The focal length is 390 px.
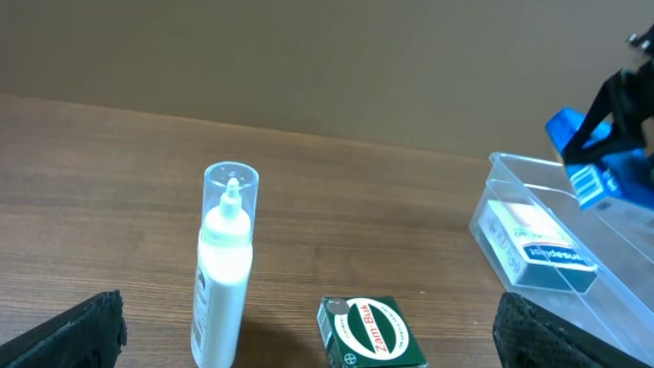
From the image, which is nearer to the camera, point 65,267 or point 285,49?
point 65,267

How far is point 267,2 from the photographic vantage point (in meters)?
0.51

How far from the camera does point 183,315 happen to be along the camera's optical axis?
28.9 centimetres

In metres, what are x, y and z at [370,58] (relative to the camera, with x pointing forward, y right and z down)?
(0.575, 0.065, -0.187)

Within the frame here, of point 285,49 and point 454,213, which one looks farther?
point 285,49

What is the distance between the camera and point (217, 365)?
24.7cm

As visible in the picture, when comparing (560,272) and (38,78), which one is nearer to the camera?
(560,272)

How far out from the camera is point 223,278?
0.20 m

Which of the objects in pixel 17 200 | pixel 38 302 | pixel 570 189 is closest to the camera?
pixel 38 302

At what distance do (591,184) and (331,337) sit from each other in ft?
0.84

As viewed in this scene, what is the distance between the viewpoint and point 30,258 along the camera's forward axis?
300 mm

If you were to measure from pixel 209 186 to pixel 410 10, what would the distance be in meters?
0.46

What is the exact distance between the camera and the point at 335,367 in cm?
27.1

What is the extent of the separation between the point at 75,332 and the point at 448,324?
1.062ft

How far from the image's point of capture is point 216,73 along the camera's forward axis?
55.6 centimetres

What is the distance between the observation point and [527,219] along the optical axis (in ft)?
1.32

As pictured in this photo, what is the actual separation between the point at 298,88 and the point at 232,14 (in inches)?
5.50

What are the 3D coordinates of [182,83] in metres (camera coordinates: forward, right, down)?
(0.556, -0.214, -0.148)

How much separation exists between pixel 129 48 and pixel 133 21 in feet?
0.12

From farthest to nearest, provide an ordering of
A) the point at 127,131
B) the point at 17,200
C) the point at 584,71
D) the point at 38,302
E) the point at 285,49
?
1. the point at 584,71
2. the point at 285,49
3. the point at 127,131
4. the point at 17,200
5. the point at 38,302

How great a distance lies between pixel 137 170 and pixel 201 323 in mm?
269

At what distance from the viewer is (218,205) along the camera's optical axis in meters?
0.20

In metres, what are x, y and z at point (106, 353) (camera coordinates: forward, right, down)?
(0.086, -0.051, 0.039)
